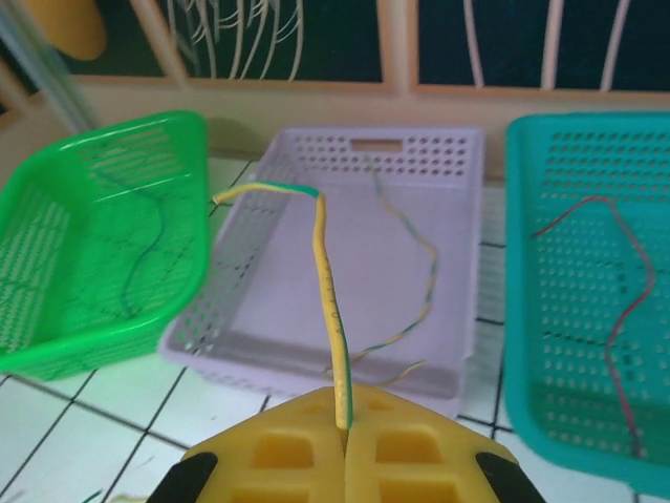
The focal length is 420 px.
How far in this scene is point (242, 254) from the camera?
465 mm

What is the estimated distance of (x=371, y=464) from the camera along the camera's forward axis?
0.200ft

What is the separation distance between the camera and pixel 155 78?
0.650 meters

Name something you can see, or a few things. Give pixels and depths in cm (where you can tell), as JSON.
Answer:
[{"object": "yellow-green cable", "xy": [329, 293]}, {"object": "red wire", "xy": [634, 304]}, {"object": "green basket", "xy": [62, 263], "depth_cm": 54.5}, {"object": "dark wire", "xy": [160, 233]}, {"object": "teal basket", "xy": [566, 347], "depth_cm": 37.3}]

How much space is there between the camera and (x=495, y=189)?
20.69 inches

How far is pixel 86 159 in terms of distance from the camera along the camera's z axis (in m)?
0.601

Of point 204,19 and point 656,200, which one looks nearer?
point 656,200

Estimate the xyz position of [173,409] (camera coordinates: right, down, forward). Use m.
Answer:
(-0.157, 0.153, 0.397)

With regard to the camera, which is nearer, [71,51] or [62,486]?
[62,486]

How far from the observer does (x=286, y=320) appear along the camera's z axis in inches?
17.31

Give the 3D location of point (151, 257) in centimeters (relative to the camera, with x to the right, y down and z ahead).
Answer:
(-23.9, 0.8, 53.7)

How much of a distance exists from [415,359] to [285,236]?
22.8 cm

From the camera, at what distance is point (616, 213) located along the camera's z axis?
45.8 centimetres

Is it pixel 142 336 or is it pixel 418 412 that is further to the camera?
pixel 142 336

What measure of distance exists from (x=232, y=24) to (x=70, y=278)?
390 mm

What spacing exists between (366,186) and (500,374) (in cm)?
29.5

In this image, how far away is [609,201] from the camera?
0.458 meters

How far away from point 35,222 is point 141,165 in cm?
16.0
